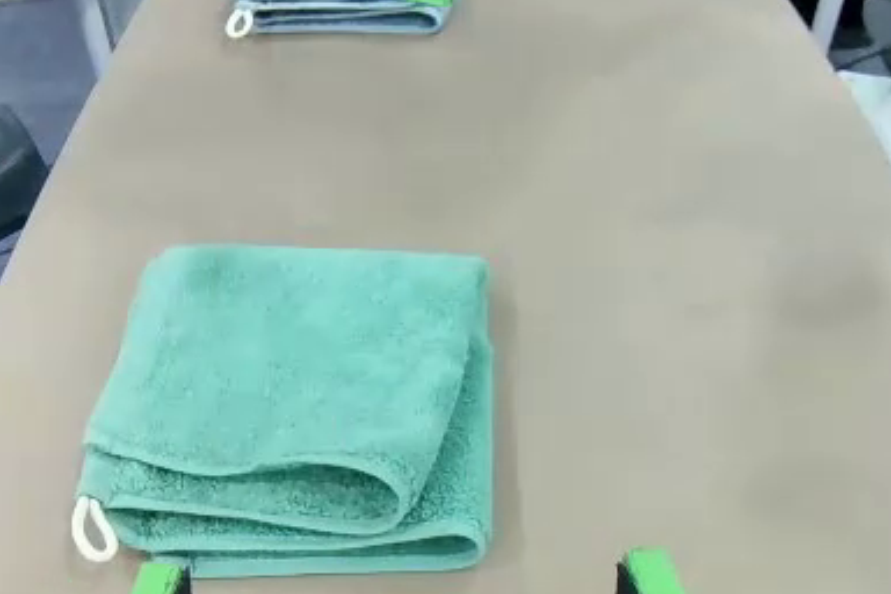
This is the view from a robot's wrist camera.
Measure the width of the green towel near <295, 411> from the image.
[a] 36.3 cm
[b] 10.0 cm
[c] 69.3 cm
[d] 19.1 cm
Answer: [d]
